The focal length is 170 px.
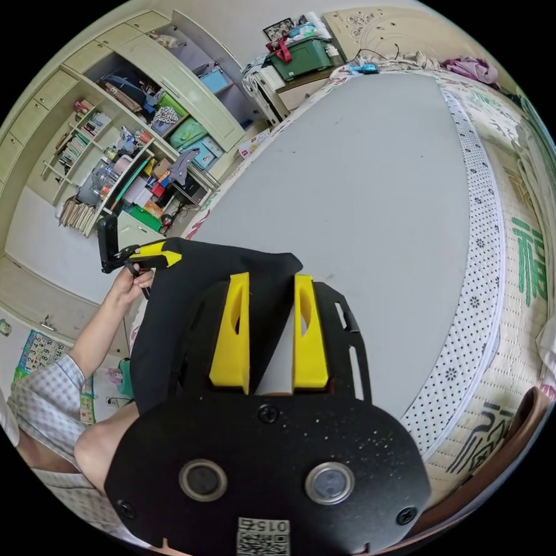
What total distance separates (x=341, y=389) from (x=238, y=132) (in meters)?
2.505

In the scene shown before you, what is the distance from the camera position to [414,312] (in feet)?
0.391

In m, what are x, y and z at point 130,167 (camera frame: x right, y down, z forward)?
(-1.347, -1.028, 1.057)

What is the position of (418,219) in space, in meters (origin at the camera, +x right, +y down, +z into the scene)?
(0.149, -0.061, 0.145)

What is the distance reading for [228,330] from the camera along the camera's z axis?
0.076 meters

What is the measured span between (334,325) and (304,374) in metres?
0.030

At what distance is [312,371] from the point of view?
2.43 inches

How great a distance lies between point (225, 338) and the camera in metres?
0.072

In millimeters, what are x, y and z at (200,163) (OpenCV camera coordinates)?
(-879, -1335, 1654)

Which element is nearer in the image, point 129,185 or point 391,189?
point 391,189

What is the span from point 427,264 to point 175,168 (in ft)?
5.242

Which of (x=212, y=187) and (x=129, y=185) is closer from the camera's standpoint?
(x=129, y=185)

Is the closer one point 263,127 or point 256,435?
point 256,435

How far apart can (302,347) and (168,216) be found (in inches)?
95.15

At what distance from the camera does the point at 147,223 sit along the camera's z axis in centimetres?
147.0

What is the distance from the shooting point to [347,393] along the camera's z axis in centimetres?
5.4

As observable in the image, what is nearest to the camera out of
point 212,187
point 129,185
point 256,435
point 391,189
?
point 256,435

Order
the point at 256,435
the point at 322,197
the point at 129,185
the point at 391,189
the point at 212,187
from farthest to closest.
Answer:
the point at 212,187 > the point at 129,185 > the point at 322,197 > the point at 391,189 > the point at 256,435

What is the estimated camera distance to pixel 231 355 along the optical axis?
0.066 m

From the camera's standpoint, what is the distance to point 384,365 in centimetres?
11.5

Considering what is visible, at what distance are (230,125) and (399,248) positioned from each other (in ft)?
7.832

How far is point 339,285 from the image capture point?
0.528 ft
